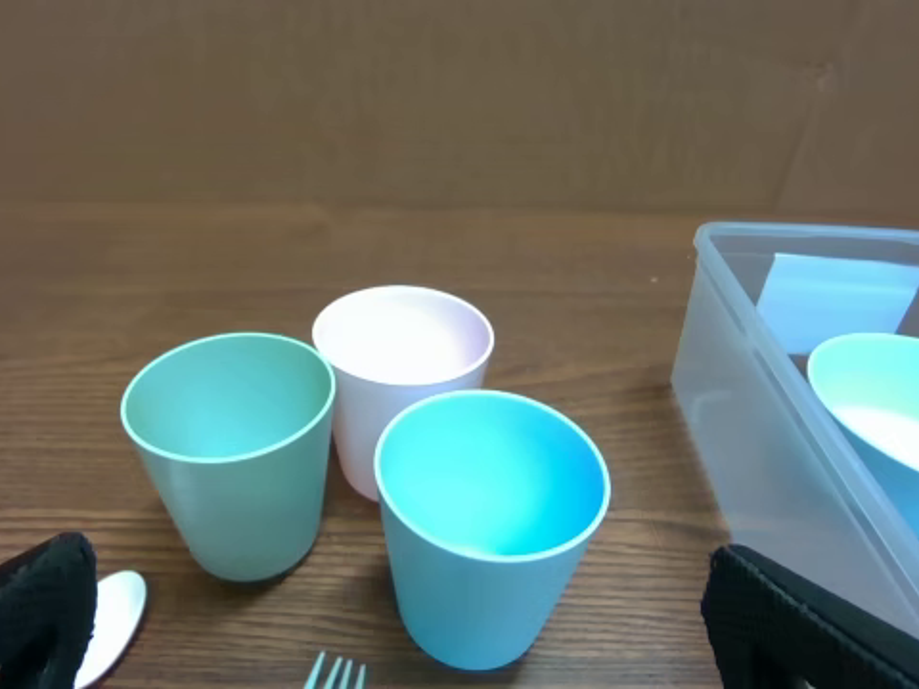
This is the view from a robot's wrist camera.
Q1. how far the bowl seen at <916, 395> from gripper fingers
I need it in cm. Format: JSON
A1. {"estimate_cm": 37.0}

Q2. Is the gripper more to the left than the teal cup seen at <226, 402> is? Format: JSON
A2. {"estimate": false}

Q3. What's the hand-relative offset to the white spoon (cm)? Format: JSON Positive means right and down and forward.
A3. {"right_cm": -11.4, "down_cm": 12.6, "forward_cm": 10.9}

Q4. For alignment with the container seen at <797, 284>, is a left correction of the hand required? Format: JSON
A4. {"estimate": false}

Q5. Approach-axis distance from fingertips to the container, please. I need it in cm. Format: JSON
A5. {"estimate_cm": 24.5}

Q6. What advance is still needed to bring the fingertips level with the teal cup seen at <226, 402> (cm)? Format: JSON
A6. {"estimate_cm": 16.5}

